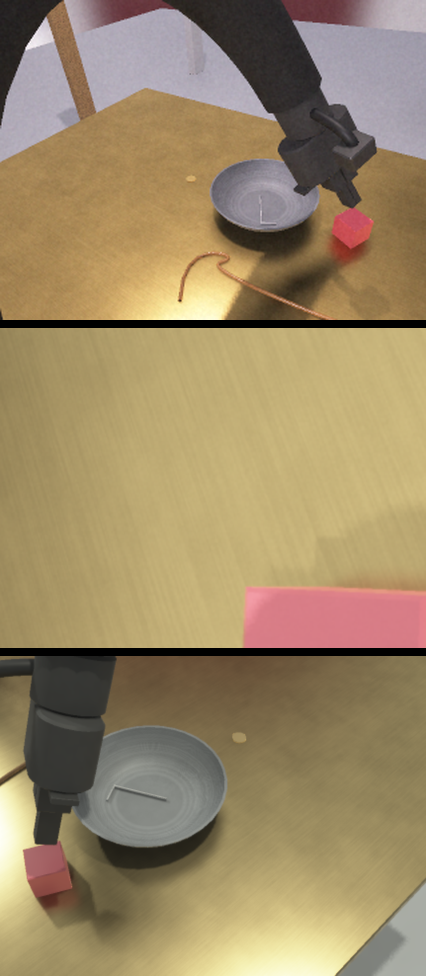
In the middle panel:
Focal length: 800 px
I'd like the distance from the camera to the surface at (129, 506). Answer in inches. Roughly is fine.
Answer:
9
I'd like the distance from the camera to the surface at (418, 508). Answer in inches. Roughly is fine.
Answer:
7
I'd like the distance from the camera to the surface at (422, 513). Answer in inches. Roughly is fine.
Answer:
7
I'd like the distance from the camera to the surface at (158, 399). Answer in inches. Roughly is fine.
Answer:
9
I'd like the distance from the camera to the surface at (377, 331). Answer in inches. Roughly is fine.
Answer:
8
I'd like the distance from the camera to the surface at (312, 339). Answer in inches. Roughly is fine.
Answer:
8
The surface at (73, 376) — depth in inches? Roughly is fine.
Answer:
10
